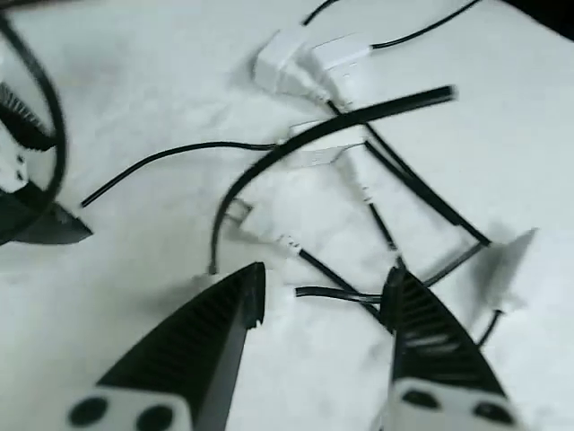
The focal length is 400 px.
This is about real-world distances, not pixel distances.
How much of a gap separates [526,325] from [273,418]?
15.9 centimetres

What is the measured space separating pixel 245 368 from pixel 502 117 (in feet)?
0.851

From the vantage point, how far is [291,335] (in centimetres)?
22.7

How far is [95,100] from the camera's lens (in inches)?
10.85

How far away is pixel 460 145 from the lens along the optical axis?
0.294 meters

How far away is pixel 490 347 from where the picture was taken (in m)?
0.236

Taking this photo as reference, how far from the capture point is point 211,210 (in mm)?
252

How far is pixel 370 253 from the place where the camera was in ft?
0.828

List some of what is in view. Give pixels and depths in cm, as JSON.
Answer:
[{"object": "loose plug", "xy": [247, 221], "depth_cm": 25.2}, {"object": "desk", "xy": [135, 82], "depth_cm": 28.5}]

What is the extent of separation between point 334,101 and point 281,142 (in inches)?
2.16

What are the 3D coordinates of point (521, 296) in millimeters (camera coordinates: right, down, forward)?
(130, 46, 232)

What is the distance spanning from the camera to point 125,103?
27.7cm

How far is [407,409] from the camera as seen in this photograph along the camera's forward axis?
73mm

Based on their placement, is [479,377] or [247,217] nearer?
[479,377]

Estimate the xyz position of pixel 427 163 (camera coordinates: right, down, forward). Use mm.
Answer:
(93, -37, 285)

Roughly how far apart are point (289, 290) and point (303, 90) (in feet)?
0.483

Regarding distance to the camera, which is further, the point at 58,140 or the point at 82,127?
the point at 82,127
